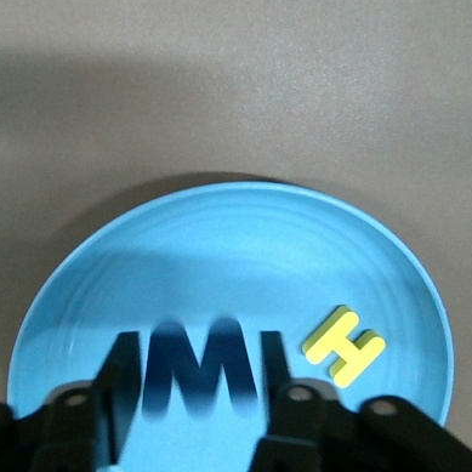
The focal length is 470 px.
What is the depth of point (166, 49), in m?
0.20
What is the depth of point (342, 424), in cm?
11.1
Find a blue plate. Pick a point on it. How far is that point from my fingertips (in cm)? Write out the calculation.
Where the fingertips would meet: at (199, 353), depth ≈ 16.4 cm
Blue plate: at (240, 260), depth ≈ 21.3 cm
Ahead = object depth - fingertip depth = 21.3 - 16.4 = 4.9 cm
Right of the fingertips ≈ 1.5 cm
Down from the fingertips ≈ -2.5 cm
Total distance = √(ahead² + right² + down²) = √(4.9² + 1.5² + (-2.5)²) = 5.7 cm
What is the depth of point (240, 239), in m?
0.21
